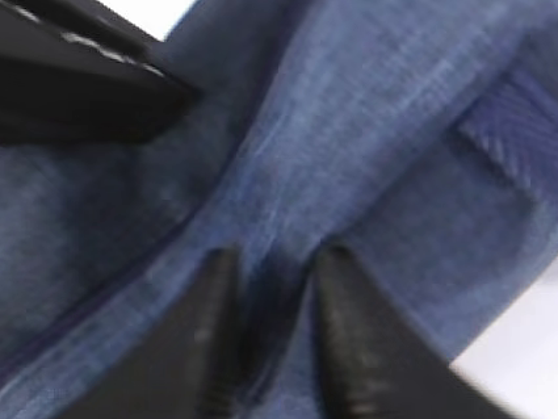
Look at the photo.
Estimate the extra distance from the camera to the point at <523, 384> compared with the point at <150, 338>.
217 millimetres

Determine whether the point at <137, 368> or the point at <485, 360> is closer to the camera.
The point at <137, 368>

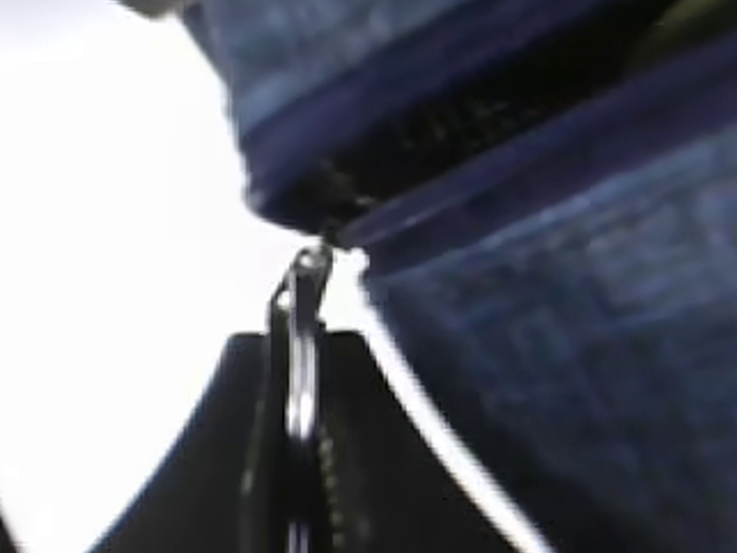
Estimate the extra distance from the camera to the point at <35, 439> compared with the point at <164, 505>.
247 millimetres

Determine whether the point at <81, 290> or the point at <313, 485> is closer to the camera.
The point at <313, 485>

